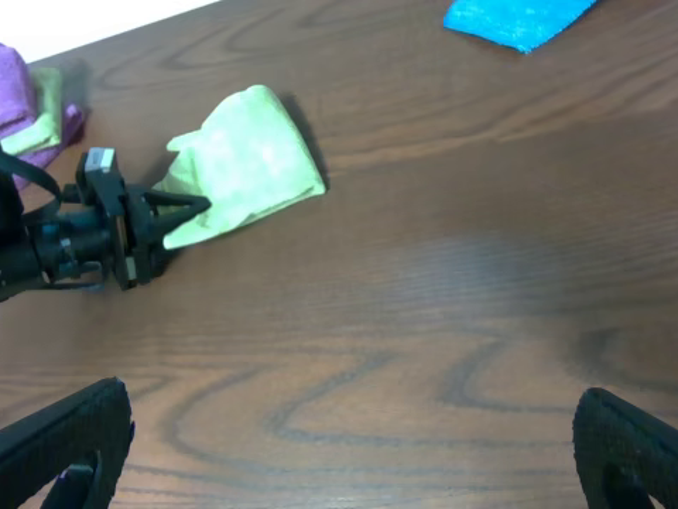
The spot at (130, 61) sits 64.4 cm from the camera.
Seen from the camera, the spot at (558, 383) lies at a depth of 31.0 cm.
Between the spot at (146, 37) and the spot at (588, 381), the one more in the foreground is the spot at (588, 381).
